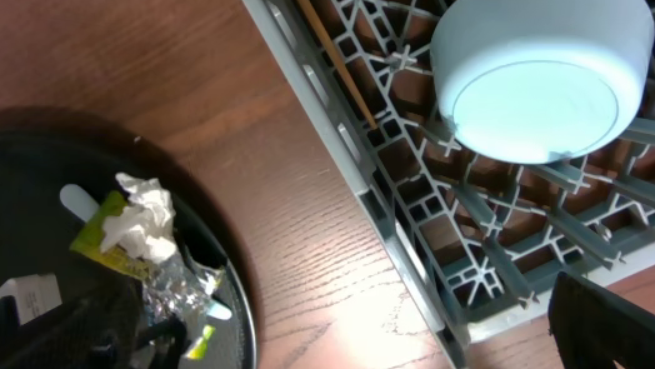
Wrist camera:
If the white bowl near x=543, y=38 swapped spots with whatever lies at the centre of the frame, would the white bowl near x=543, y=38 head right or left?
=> left
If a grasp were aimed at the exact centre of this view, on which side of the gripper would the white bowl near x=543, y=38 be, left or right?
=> right
